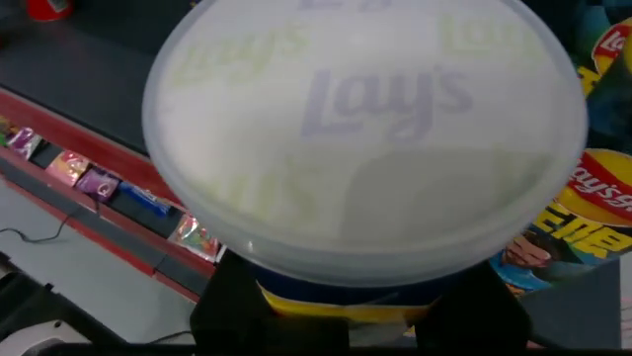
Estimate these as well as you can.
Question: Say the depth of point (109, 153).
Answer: Roughly 0.376 m.

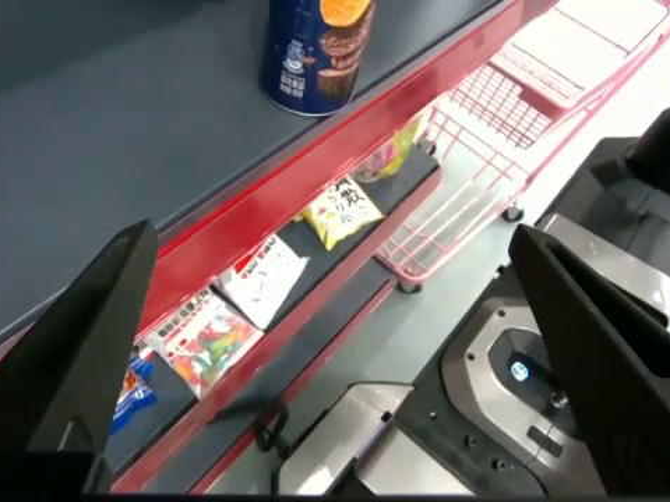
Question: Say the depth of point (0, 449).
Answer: Roughly 0.062 m.

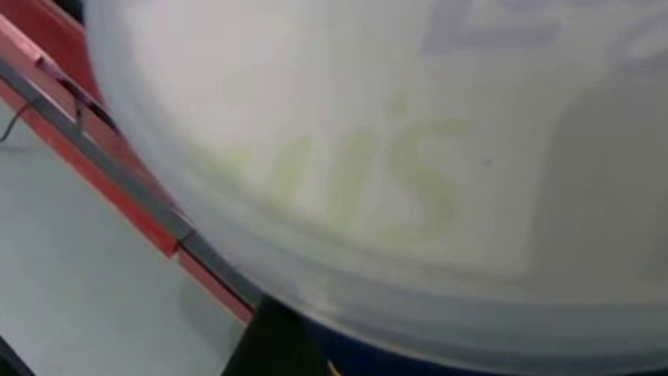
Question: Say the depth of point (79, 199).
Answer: Roughly 1.388 m.

